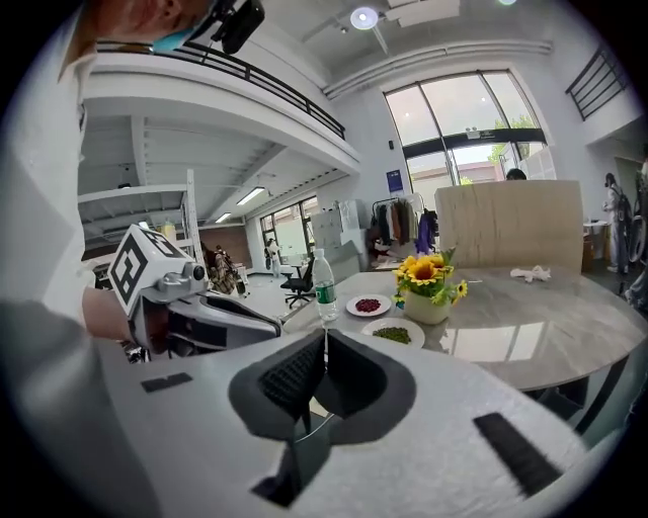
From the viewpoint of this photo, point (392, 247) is 298 centimeters away.
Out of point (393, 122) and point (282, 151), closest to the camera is point (282, 151).
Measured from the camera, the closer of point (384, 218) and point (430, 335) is point (430, 335).
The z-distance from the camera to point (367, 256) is 321 centimeters.
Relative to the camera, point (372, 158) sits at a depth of 307 centimeters.
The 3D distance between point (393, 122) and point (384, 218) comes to 227 centimeters.
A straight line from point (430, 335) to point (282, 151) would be 271 centimeters long.
